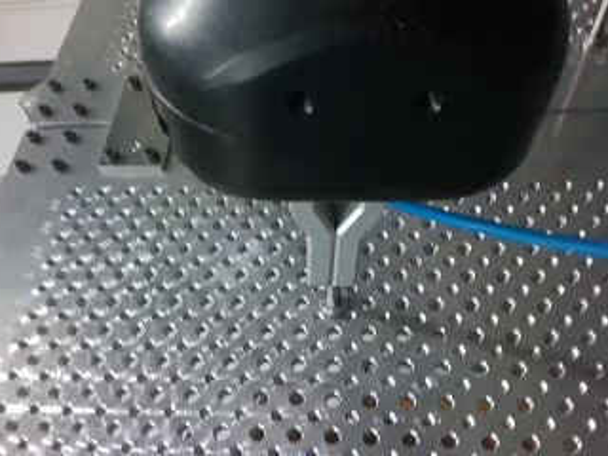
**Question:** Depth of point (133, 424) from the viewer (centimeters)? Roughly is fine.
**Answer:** 31

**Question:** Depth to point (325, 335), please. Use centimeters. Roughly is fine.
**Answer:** 34

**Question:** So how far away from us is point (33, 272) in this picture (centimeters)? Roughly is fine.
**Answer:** 38

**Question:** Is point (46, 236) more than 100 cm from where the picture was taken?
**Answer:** No.

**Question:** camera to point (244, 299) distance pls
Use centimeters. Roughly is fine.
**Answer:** 36

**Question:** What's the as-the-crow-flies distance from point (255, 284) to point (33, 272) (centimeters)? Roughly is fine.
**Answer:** 15

